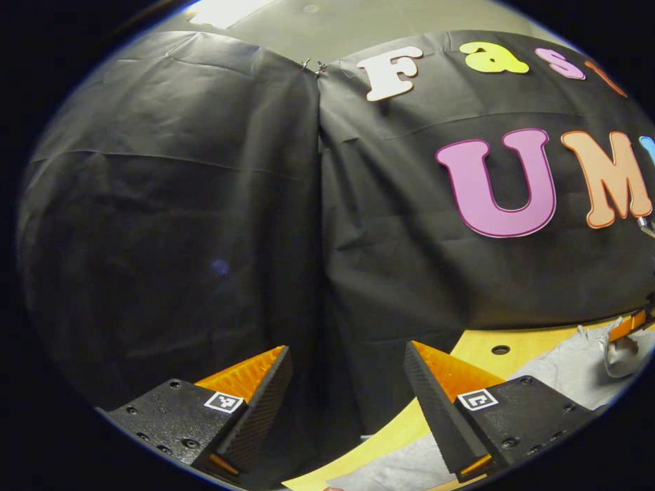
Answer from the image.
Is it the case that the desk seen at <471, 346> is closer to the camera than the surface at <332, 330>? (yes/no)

yes

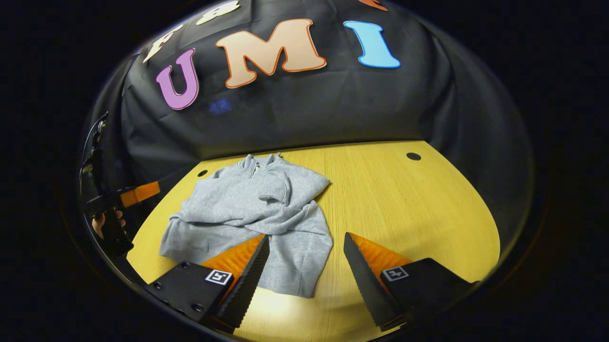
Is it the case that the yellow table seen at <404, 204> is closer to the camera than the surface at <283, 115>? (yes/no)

yes

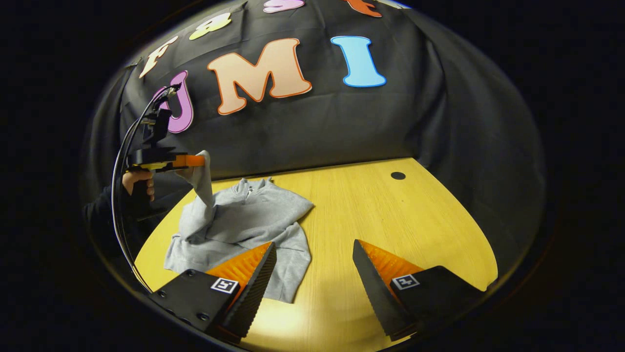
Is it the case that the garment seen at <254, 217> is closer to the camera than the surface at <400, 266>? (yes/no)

no

